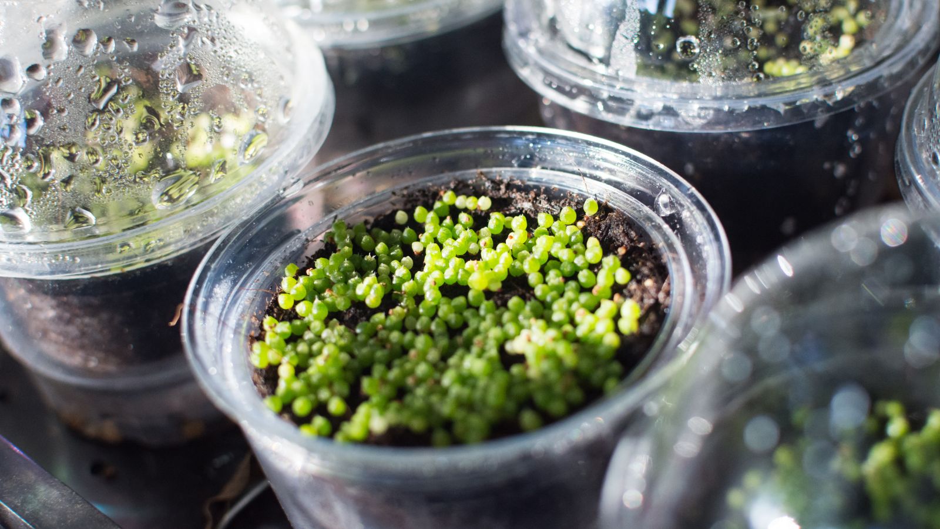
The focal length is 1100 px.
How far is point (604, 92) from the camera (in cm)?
17.3
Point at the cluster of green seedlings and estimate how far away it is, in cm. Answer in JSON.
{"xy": [447, 325], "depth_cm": 14.8}
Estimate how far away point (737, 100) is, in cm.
16.4
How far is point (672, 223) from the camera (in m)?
0.15
